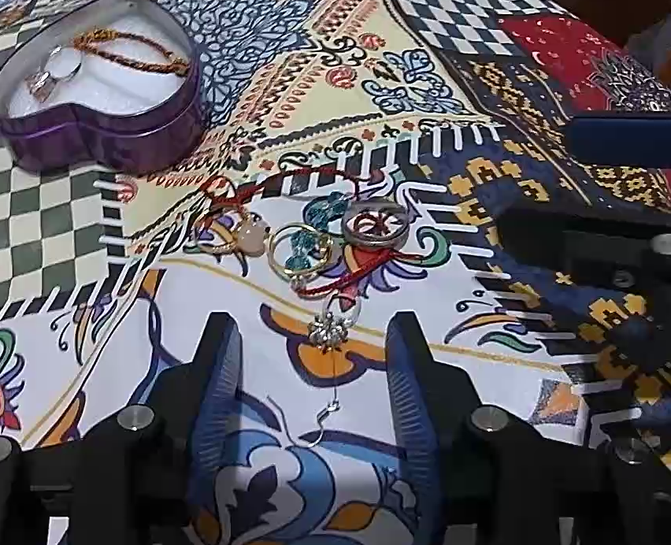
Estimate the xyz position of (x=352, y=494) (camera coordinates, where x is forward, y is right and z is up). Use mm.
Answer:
(105, 4, -52)

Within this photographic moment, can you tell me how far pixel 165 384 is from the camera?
95 mm

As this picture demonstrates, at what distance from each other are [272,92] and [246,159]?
0.040 meters

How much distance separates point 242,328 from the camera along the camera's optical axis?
0.436ft

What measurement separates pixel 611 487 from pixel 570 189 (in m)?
0.139

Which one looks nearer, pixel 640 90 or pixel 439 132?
pixel 439 132

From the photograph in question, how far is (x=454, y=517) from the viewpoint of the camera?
7.3 cm

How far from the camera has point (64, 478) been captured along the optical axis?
6.7 centimetres

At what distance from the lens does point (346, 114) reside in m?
0.180

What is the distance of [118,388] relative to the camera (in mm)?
126

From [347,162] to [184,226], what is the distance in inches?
2.45

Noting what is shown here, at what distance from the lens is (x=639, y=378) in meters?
0.114

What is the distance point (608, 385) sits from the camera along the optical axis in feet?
0.376

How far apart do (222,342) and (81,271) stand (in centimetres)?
9.2

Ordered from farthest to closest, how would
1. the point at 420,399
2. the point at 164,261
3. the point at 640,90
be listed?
1. the point at 640,90
2. the point at 164,261
3. the point at 420,399

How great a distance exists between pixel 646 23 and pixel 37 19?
78.80 inches

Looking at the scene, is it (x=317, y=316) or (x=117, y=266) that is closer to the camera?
(x=317, y=316)

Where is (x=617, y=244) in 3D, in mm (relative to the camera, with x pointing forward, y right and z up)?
(95, 63, 4)

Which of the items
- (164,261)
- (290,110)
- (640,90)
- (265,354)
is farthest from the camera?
(640,90)

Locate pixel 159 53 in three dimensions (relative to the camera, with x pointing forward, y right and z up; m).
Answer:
(0.196, -0.081, 0.099)

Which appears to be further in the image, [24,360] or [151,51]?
[151,51]

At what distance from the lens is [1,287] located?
16.0cm

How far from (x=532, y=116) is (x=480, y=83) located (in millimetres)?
34
